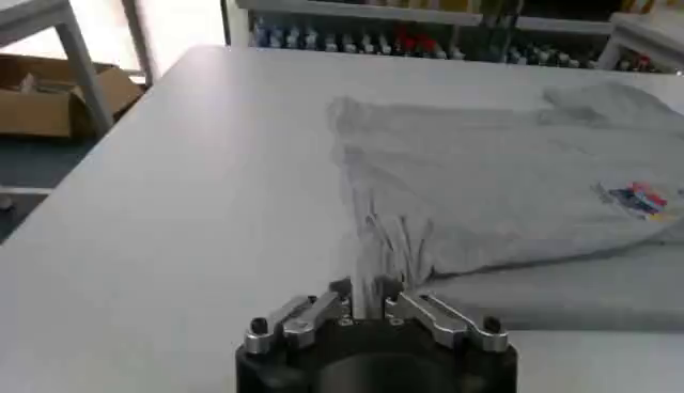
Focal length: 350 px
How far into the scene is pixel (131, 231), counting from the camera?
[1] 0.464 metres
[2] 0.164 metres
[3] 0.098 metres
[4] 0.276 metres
4
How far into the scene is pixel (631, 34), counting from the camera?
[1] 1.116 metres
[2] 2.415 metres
1
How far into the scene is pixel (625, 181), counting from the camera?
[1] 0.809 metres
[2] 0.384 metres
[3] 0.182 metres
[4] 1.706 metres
2
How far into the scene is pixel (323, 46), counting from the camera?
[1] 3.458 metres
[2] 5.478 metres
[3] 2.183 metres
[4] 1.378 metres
4
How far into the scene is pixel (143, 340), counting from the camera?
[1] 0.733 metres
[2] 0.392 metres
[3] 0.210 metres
3
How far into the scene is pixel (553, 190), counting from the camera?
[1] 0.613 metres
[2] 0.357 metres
2
